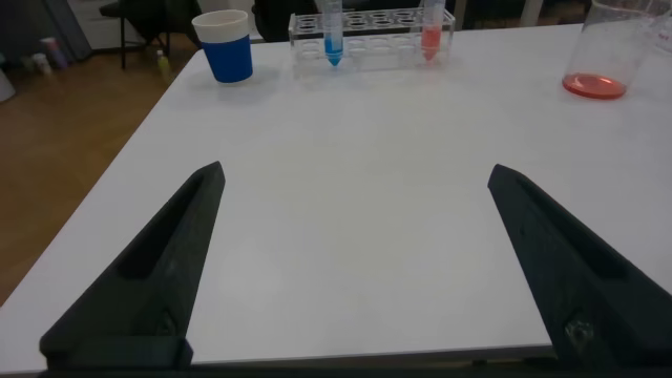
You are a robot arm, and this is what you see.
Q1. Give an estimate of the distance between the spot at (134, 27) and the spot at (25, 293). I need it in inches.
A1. around 113.5 in

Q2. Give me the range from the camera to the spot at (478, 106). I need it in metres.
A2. around 0.431 m

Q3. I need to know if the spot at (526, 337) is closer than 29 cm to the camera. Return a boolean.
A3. true

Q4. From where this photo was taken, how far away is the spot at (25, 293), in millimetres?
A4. around 262 mm

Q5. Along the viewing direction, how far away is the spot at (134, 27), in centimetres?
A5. around 252.8 cm

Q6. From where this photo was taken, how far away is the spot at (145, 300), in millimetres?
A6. around 76 mm

